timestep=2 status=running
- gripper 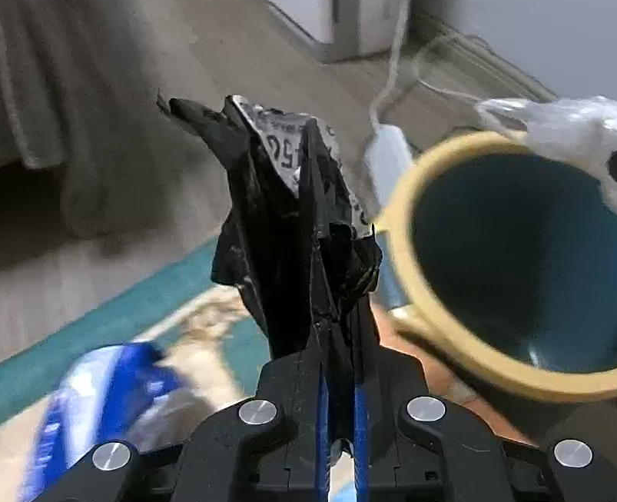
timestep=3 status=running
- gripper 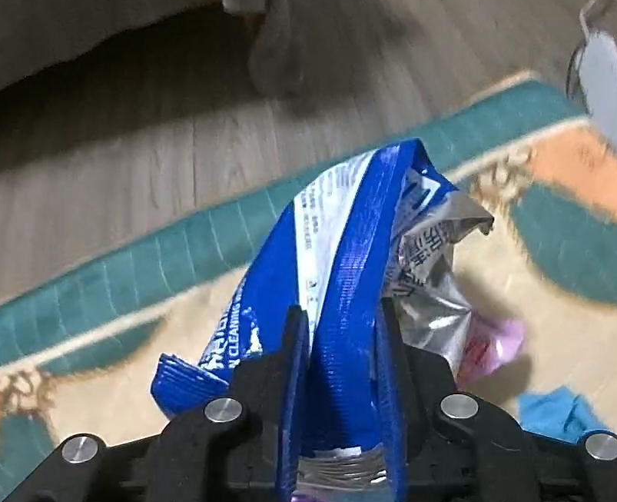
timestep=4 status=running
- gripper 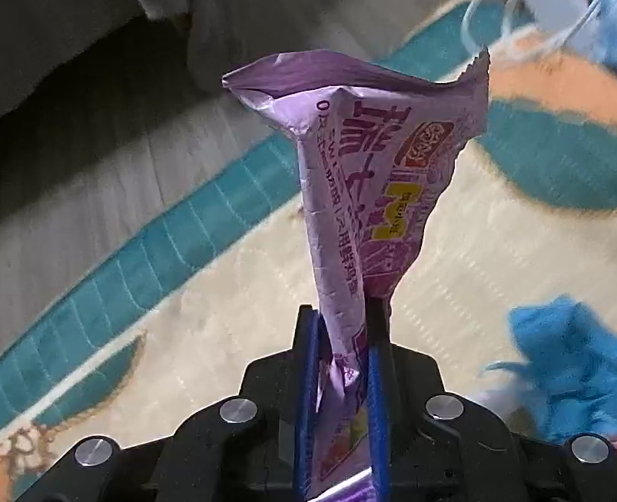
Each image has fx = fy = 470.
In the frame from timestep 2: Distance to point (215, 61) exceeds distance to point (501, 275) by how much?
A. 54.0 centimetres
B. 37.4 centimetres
A
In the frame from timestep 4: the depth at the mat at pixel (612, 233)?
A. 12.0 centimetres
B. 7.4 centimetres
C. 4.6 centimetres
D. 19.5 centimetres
D
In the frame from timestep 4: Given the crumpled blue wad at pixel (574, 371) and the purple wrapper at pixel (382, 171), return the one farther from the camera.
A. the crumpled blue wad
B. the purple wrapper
A
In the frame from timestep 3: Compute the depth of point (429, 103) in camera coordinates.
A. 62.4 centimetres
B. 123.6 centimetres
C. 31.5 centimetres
A
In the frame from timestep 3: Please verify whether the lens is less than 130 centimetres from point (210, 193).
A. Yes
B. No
A
